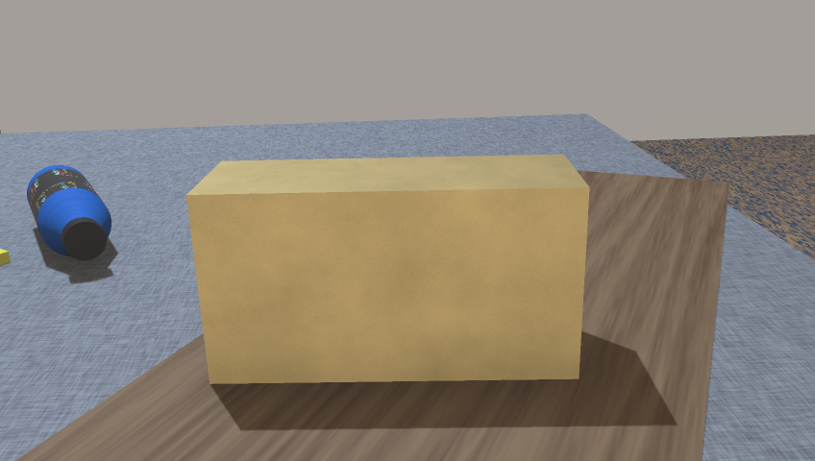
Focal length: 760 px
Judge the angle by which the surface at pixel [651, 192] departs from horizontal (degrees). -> 0°
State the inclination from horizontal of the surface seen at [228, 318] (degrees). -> 90°
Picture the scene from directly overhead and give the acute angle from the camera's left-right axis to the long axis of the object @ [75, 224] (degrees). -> 60°
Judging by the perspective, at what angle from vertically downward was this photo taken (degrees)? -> 71°
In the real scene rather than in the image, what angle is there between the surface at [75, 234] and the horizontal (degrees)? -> 90°
